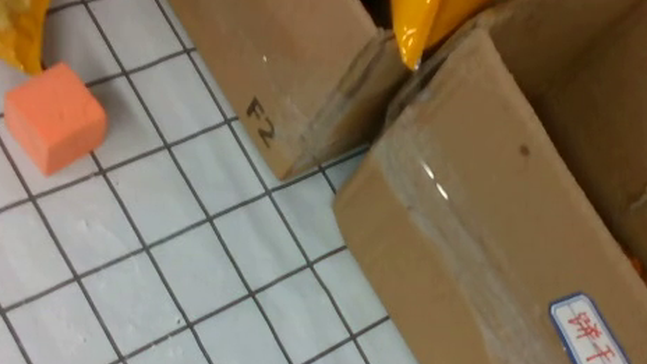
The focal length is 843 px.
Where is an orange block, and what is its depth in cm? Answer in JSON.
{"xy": [56, 119], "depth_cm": 41.4}
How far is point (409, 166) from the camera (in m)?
0.384
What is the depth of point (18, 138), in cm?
43.3
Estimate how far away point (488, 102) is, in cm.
32.4
